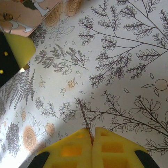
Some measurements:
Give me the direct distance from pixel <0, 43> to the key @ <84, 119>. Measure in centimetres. 10.6 centimeters
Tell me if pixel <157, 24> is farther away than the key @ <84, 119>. No
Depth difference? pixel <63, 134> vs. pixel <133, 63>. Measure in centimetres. 5.1 centimeters
